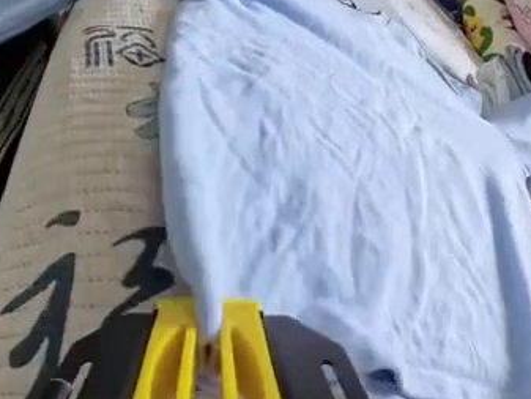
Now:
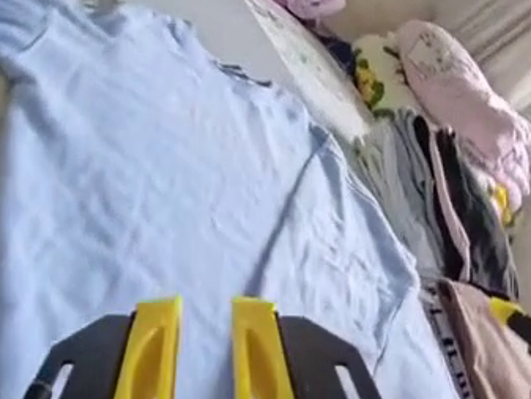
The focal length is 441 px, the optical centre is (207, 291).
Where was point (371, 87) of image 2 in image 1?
[479, 33]
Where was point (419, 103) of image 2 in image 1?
[528, 44]
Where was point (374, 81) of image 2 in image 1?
[481, 27]
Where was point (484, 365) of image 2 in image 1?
out of view
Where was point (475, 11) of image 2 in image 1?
out of view
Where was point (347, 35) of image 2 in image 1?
out of view
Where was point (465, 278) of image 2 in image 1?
out of view
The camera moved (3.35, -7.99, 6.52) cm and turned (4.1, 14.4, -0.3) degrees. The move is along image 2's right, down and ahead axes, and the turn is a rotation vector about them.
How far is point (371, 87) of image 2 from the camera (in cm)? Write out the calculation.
Match in image 1: (479, 33)
Lens distortion: too large to triangulate
Depth by eye ≈ 164.4 cm
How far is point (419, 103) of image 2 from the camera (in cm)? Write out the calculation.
Match in image 1: (528, 44)
Lens distortion: too large to triangulate
Depth by eye ≈ 154.1 cm
